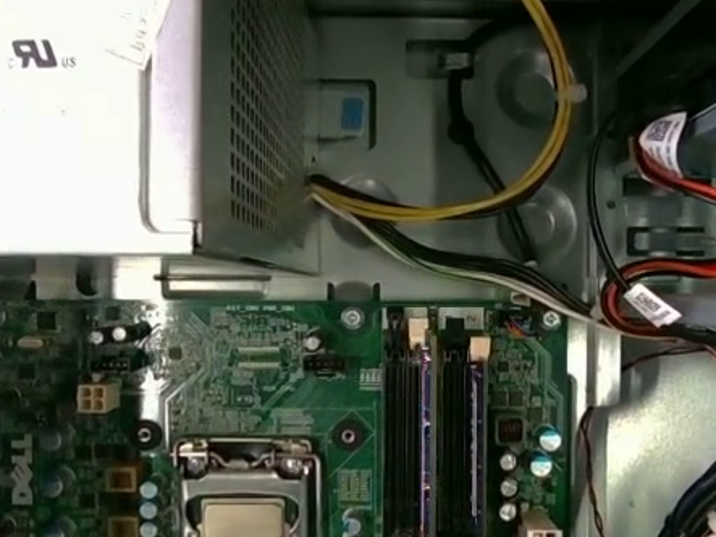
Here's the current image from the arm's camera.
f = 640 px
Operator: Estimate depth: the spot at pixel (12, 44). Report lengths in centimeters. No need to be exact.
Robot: ~10 cm.
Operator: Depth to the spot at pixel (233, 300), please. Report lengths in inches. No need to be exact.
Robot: ~9 in.
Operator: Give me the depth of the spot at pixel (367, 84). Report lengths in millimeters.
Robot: ~248 mm.
